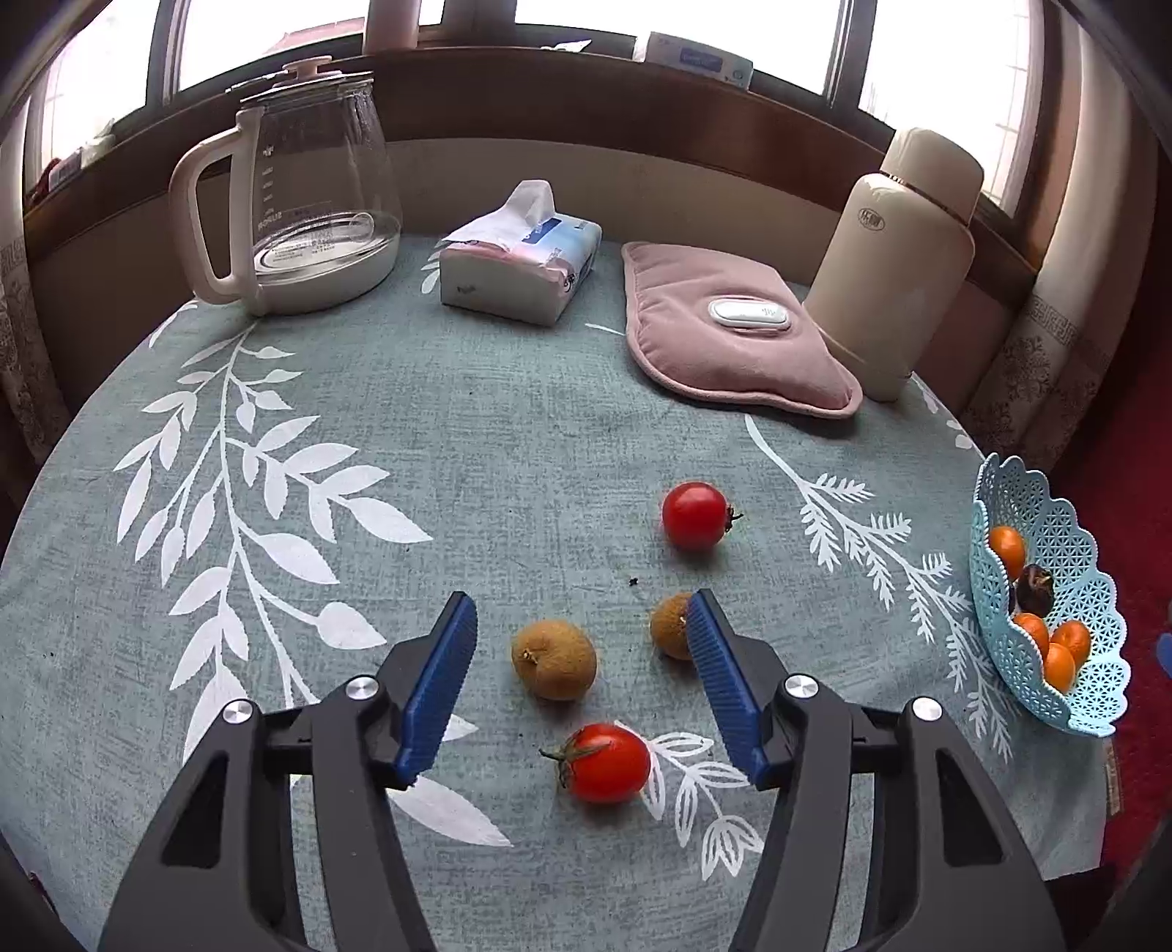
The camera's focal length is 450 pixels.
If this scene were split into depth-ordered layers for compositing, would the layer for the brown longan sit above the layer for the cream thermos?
yes

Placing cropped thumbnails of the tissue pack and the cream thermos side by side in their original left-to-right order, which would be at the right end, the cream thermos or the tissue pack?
the cream thermos

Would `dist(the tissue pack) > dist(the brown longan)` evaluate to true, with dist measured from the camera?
yes

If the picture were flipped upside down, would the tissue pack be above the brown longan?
no

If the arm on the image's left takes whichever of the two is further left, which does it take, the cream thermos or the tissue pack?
the tissue pack

